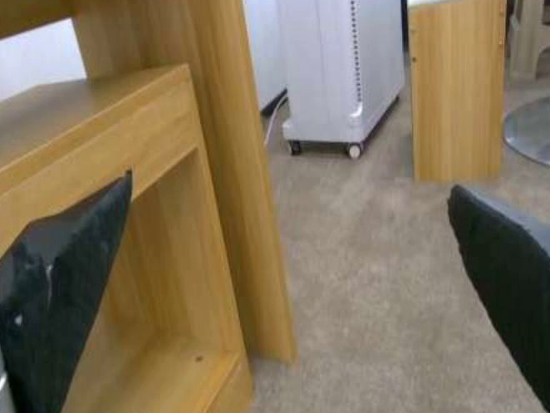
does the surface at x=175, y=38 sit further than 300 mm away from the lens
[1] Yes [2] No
[1]
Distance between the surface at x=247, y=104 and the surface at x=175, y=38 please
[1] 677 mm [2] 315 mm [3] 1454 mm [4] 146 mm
[4]
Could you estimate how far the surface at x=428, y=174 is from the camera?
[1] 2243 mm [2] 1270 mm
[2]
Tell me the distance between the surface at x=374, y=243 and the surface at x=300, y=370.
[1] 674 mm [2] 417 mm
[2]
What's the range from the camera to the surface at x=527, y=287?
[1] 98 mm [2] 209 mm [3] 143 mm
[1]
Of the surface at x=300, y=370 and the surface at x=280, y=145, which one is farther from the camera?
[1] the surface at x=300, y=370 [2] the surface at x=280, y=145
[2]
